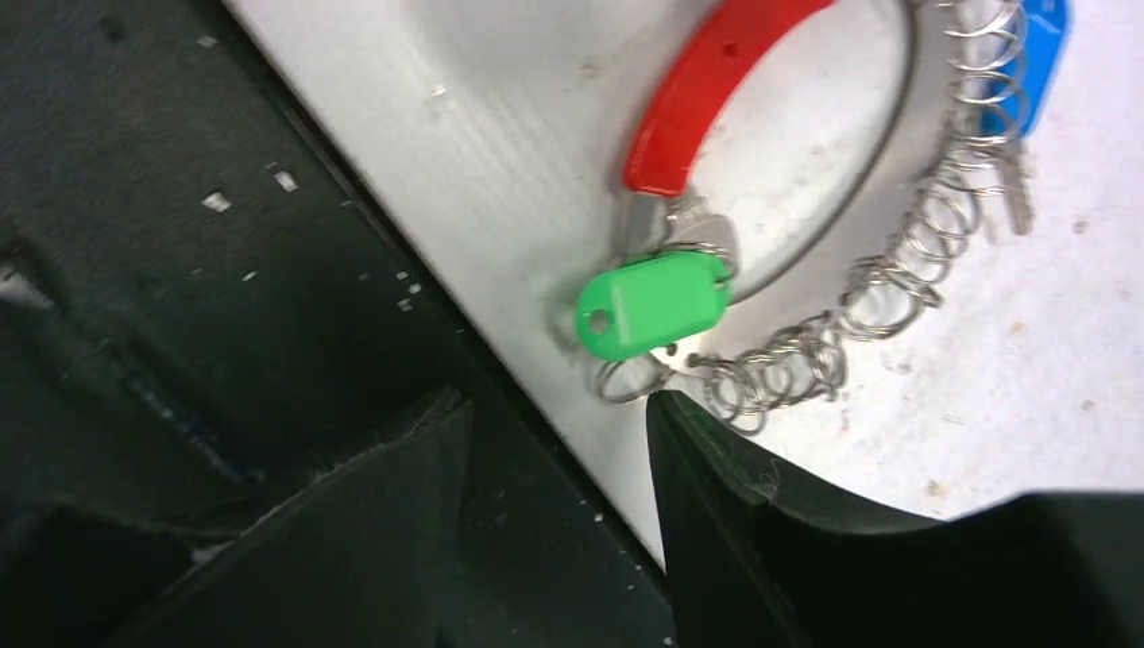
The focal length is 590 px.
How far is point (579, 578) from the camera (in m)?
0.178
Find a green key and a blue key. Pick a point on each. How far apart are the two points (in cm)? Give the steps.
Green key: pixel (653, 303), depth ~ 14.5 cm
Blue key: pixel (1042, 41), depth ~ 18.0 cm
Offset in the image plane ~ 15.1 cm
Depth offset = 18.0 - 14.5 = 3.5 cm
Straight-line distance = sqrt(offset in the image plane**2 + depth offset**2) = sqrt(15.1**2 + 3.5**2) = 15.5 cm
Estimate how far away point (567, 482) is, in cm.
16.9
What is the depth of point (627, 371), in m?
0.166
